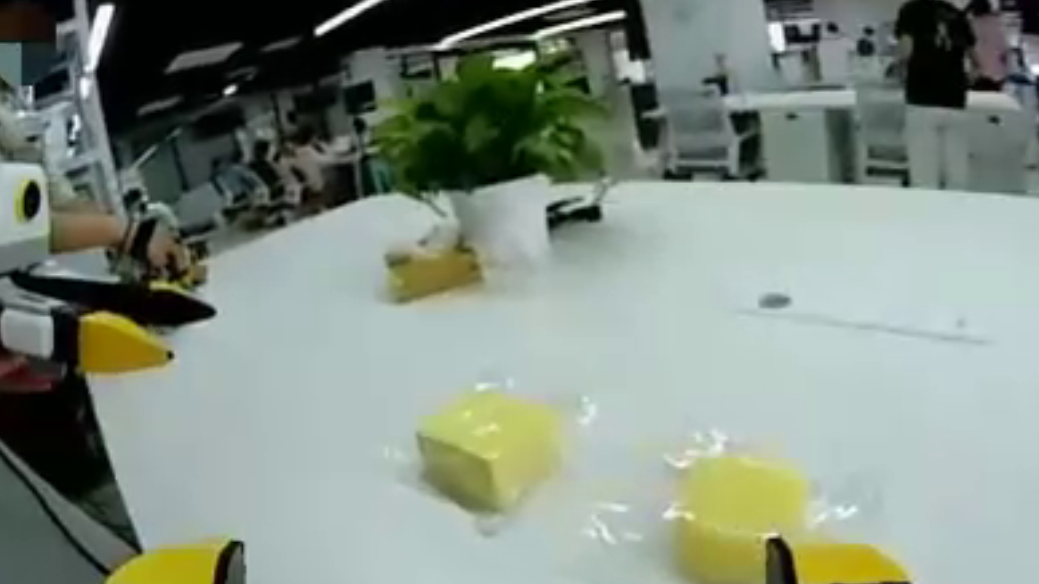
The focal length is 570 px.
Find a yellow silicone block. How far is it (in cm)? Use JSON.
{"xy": [491, 443], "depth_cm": 36.6}
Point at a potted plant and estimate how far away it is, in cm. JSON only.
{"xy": [496, 132], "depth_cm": 77.6}
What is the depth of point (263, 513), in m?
0.395
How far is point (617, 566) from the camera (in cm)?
29.1
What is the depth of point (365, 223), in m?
1.549
